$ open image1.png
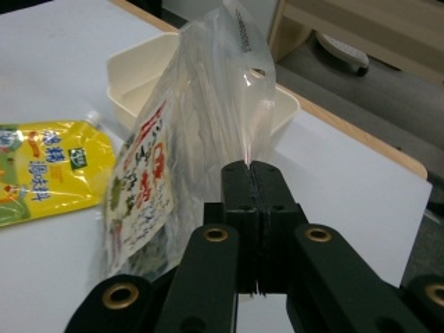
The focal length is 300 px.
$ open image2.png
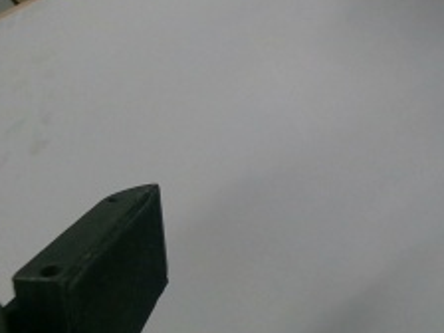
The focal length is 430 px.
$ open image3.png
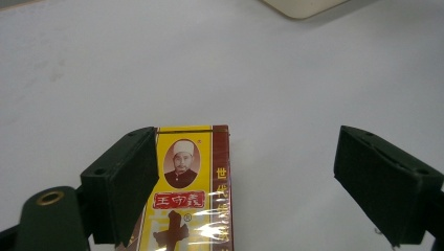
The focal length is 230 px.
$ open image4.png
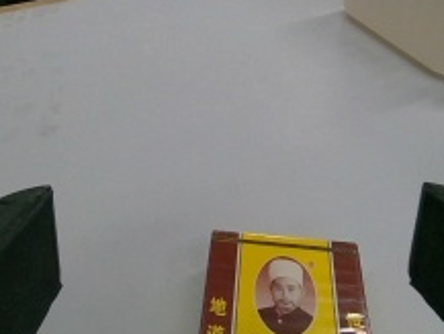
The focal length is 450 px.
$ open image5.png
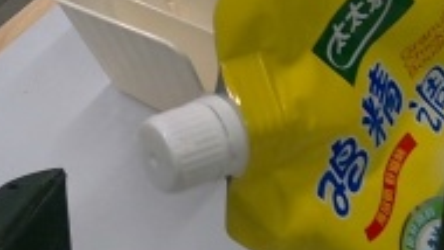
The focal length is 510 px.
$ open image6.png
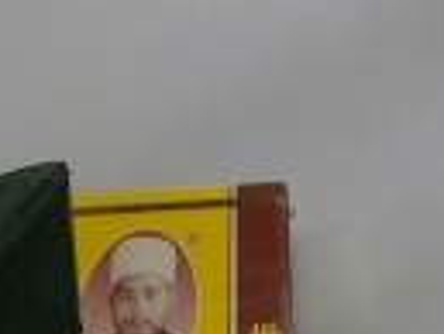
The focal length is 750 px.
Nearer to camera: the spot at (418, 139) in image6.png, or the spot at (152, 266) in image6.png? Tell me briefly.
The spot at (152, 266) in image6.png is closer.
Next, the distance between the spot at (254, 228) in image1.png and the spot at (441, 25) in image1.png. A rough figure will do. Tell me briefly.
1442 millimetres or so.
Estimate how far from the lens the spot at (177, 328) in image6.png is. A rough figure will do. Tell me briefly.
Its depth is about 139 millimetres.
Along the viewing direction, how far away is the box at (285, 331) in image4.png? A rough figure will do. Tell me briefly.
The depth is 152 millimetres.
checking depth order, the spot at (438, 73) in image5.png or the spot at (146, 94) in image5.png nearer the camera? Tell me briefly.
The spot at (438, 73) in image5.png, by the look of it.
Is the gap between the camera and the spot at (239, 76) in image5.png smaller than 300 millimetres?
Yes.
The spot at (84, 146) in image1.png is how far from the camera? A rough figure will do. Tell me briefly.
I'd estimate 391 millimetres.
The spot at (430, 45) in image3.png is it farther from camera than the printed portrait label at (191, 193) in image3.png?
Yes.
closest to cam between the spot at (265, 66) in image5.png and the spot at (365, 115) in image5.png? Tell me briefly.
The spot at (265, 66) in image5.png is the nearer one.
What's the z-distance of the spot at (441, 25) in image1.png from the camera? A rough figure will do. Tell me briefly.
The depth is 1130 millimetres.
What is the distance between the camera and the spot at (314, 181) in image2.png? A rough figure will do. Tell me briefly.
Maybe 185 millimetres.
